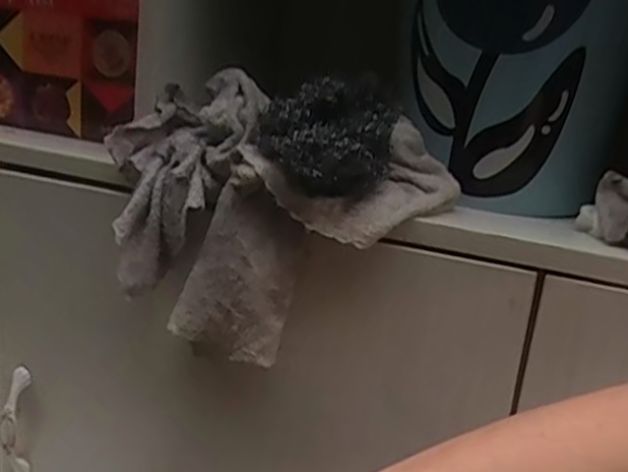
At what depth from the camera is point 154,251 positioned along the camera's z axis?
53.9 centimetres

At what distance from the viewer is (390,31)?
0.634 m

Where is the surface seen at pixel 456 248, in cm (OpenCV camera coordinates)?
(10.4, 0.9, 48.0)

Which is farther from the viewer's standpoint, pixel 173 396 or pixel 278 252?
pixel 173 396

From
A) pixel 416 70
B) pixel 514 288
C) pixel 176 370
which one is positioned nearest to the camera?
pixel 514 288

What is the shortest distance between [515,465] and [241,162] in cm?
28.3

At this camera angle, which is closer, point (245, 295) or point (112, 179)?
point (245, 295)

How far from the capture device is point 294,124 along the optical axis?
0.474 meters

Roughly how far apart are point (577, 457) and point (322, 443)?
0.952ft

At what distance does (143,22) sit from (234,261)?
0.703ft

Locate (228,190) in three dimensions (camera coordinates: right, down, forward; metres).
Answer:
(-0.066, -0.035, 0.506)

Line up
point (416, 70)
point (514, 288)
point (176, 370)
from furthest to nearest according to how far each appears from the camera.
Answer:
point (176, 370) > point (416, 70) > point (514, 288)

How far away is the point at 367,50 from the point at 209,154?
25.9cm

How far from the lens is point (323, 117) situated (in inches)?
18.65

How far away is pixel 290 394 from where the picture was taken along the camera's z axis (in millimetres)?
556

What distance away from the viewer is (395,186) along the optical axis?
1.649 feet

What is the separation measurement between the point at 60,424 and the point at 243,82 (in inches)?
15.29

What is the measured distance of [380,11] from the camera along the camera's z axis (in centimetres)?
62.8

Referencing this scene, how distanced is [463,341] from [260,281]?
16.1 cm

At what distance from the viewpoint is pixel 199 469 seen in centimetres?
62.8

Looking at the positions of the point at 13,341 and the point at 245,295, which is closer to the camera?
the point at 245,295

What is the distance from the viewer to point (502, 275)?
471 mm

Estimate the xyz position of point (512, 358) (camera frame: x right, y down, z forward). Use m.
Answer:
(0.147, 0.091, 0.488)
